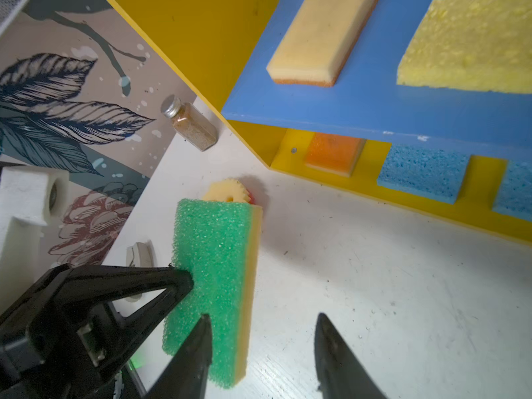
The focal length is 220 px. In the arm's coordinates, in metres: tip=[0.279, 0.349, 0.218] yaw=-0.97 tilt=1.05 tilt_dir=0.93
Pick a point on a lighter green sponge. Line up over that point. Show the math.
Lighter green sponge: at (216, 234)
Going straight down, the gripper lands at: (347, 324)
Gap right in the picture ≈ -0.053 m
Gap up in the picture ≈ 0.055 m
Picture right, in the arm's axes = (cos(yaw), sin(yaw)) = (cos(-0.97), sin(-0.97)) = (0.565, -0.825)
Picture up, in the arm's axes = (-sin(yaw), cos(yaw)) = (0.825, 0.565)
Move = gap right × picture right + gap up × picture up = -0.053 × (0.565, -0.825) + 0.055 × (0.825, 0.565) = (0.015, 0.075) m
Goal = tip + move = (0.279, 0.349) + (0.015, 0.075) = (0.294, 0.424) m
Length of the move = √(0.015² + 0.075²) = 0.076 m
Lined up already (within 0.02 m)? 0.076 ≥ 0.02, so no
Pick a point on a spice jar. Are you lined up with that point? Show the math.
Spice jar: at (189, 122)
Going straight down, the gripper lands at: (347, 324)
Gap right in the picture ≈ -0.227 m
Gap up in the picture ≈ 0.327 m
Picture right, in the arm's axes = (cos(yaw), sin(yaw)) = (cos(-0.97), sin(-0.97)) = (0.565, -0.825)
Picture up, in the arm's axes = (-sin(yaw), cos(yaw)) = (0.825, 0.565)
Move = gap right × picture right + gap up × picture up = -0.227 × (0.565, -0.825) + 0.327 × (0.825, 0.565) = (0.142, 0.372) m
Goal = tip + move = (0.279, 0.349) + (0.142, 0.372) = (0.421, 0.721) m
Length of the move = √(0.142² + 0.372²) = 0.398 m
Lined up (within 0.02 m)? 0.398 ≥ 0.02, so no
